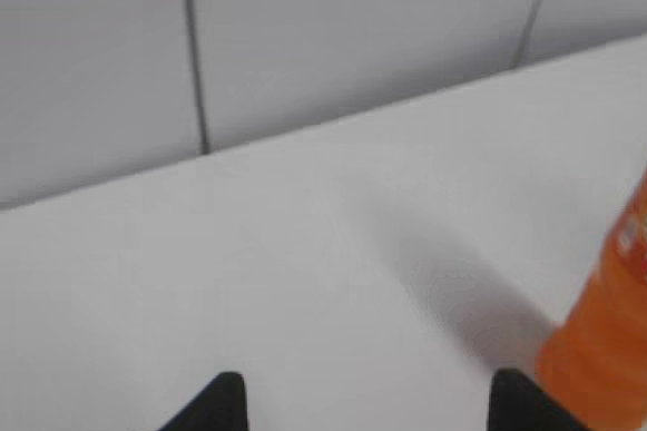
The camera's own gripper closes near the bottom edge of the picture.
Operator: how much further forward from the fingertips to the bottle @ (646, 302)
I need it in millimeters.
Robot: 102 mm
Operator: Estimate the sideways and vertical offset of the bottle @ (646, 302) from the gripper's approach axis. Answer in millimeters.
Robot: 114 mm to the right, then 24 mm down
